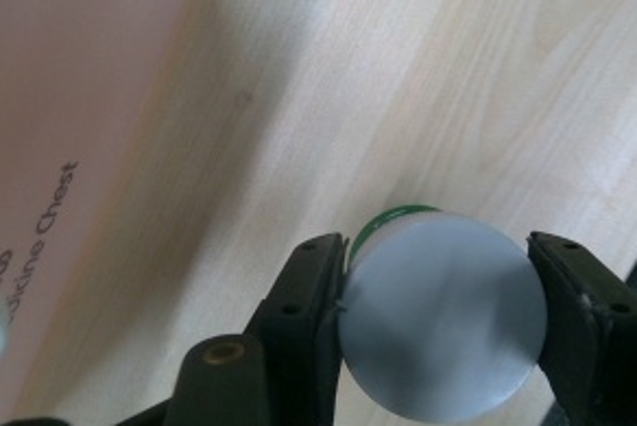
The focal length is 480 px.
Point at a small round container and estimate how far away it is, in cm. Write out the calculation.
Position in the image: (443, 317)
Edges: (425, 419), (461, 217)
Span in the image = sqrt((461 - 425)**2 + (419 - 217)**2) = 205 px
Actual span ~ 3.9 cm
Distance = focal length * actual span / span in the image = 480 * 3.9 / 205 = 9.1 cm
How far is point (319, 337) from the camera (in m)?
0.077
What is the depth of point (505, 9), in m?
0.159
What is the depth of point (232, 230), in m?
0.161
